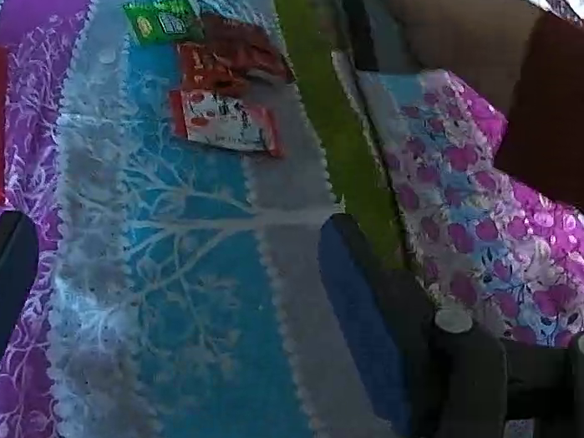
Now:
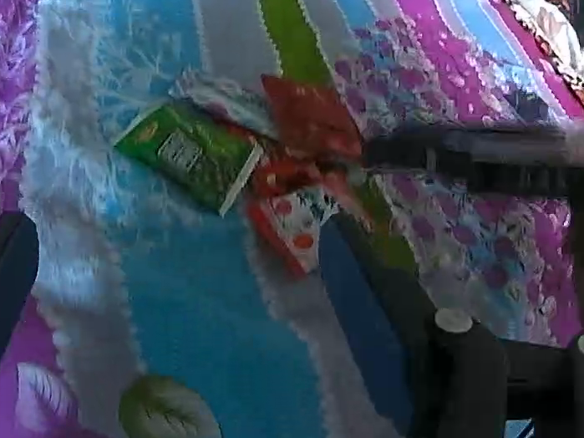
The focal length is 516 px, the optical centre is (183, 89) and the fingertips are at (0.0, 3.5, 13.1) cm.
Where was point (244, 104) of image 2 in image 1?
[287, 220]
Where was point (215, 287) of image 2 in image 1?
out of view
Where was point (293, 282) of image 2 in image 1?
[345, 421]
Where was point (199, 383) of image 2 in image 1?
out of view
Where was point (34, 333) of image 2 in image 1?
out of view
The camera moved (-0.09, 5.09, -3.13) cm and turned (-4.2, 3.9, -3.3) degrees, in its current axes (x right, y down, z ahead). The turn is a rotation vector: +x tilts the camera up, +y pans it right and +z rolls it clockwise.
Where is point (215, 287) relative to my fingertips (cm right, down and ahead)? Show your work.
Match in image 1: out of view, so can't triangulate
Depth ≈ 23.7 cm
Right of the camera ≈ 1.5 cm
Down from the camera ≈ 9.6 cm
Offset = (right, down, depth) − fingertips = (1.5, 9.6, 23.7) − (0.0, 3.5, 13.1) = (1.5, 6.1, 10.6) cm
Would closing now pinch that exact spot? no
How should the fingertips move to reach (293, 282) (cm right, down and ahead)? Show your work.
Match in image 1: (345, 421)
Lens distortion: too large to triangulate
Depth ≈ 25.1 cm
Right of the camera ≈ 5.7 cm
Down from the camera ≈ 10.1 cm
Offset = (right, down, depth) − fingertips = (5.7, 10.1, 25.1) − (0.0, 3.5, 13.1) = (5.7, 6.6, 12.0) cm
Would closing now pinch that exact spot? no
